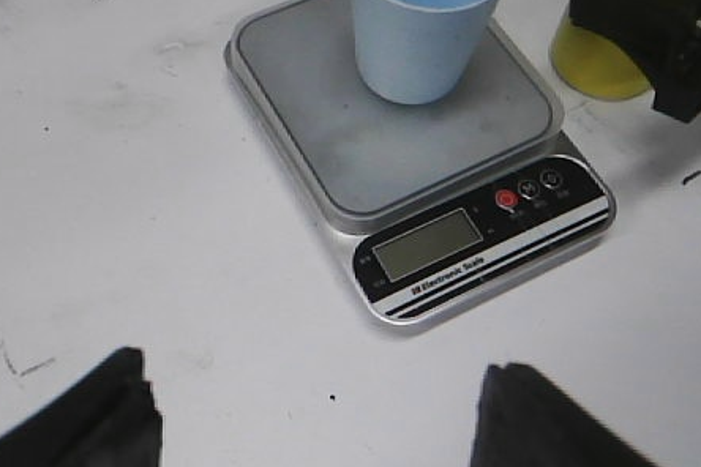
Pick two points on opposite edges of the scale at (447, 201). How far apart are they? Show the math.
True size ≈ 14.6 cm
Opposite edges: (306, 194), (533, 68)
Size in pixels = √((533 - 306)² + (194 - 68)²) = 260 px
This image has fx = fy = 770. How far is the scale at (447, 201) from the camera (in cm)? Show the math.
Depth = focal length · true size / size in pixels = 770 · 14.6 / 260 = 43.2 cm
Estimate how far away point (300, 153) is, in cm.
39.6
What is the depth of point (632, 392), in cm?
38.1
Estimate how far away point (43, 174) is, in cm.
42.7
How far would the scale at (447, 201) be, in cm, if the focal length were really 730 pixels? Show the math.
Depth = focal length · true size / size in pixels = 730 · 14.6 / 260 = 41.0 cm
